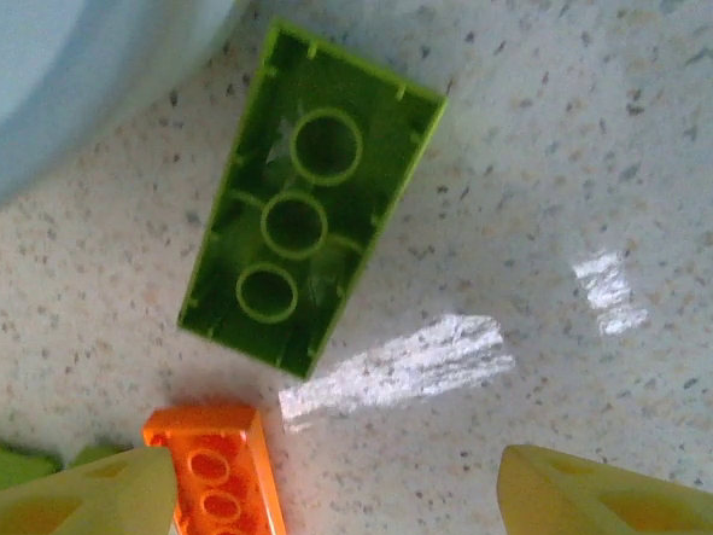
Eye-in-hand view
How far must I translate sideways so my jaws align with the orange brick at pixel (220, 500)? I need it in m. About 0.035 m left, I think.
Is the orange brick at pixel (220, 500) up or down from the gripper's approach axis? The gripper should go down.
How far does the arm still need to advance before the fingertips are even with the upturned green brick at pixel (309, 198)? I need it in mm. 21 mm along the approach axis.
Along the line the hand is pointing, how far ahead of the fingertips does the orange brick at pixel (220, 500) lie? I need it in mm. Around 33 mm forward.
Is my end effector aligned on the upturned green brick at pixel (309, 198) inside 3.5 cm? No.
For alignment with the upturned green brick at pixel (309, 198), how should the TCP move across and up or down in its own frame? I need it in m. It's 0.005 m left and 0.049 m up.
